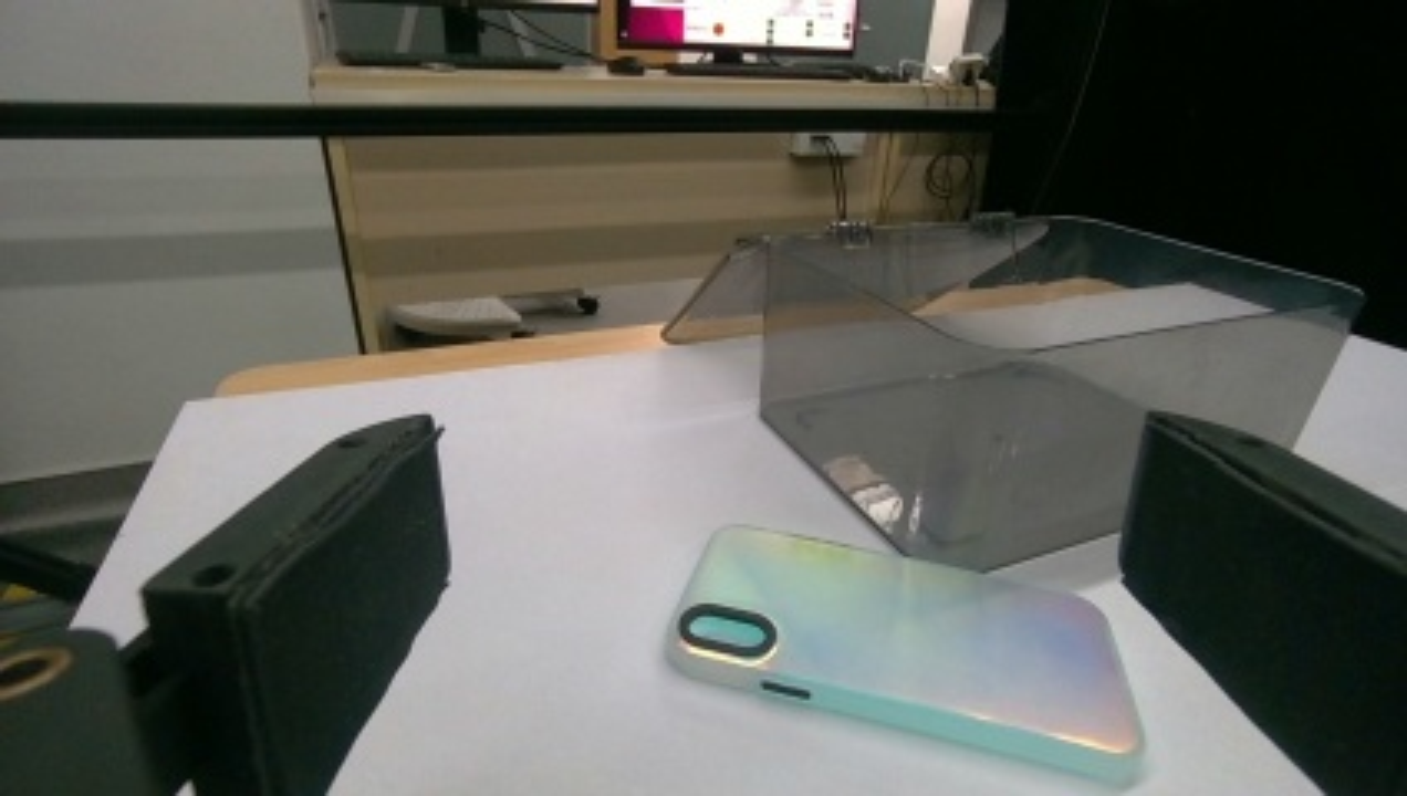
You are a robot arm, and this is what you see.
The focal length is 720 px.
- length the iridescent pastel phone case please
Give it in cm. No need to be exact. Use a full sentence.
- Tip to tip, the iridescent pastel phone case measures about 15 centimetres.
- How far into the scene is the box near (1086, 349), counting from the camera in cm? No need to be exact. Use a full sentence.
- Along the camera's viewing axis, the box near (1086, 349) is 25 centimetres out.
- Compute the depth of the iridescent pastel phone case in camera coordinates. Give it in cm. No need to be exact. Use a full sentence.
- From the look of it, the iridescent pastel phone case is 24 centimetres from the camera.
